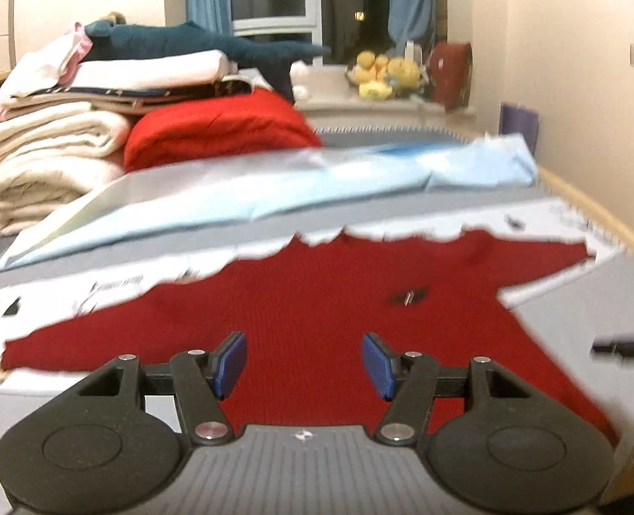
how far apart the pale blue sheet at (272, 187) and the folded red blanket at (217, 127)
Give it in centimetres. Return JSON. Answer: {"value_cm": 22.1}
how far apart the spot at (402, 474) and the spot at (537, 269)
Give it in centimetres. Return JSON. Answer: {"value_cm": 66.5}
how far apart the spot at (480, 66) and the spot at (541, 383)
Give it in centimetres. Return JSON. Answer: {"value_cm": 158.0}
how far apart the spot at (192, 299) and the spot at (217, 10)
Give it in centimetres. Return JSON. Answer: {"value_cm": 178.5}
